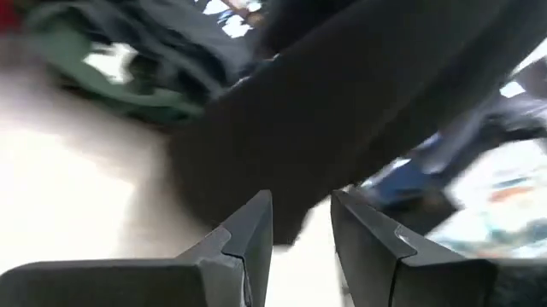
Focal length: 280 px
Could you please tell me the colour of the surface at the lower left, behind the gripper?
White or off-white
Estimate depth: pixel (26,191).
The depth is 264 mm.
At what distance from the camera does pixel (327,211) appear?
It's roughly 621 mm from the lens.
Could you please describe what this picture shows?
A blurry close-up from a gripper camera shows two dark jaws in front of a long dark shape, with green and dark fabric-like material at the upper left and a pale surface below.
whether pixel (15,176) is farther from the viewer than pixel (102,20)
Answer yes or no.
No
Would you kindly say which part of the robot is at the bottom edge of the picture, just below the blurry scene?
The gripper's two jaws
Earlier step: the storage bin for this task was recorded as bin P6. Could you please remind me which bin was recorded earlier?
Bin P6
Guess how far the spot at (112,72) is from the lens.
349 mm from the camera.
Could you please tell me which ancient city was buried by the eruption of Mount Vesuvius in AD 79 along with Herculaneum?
Pompeii was buried by the eruption along with Herculaneum.
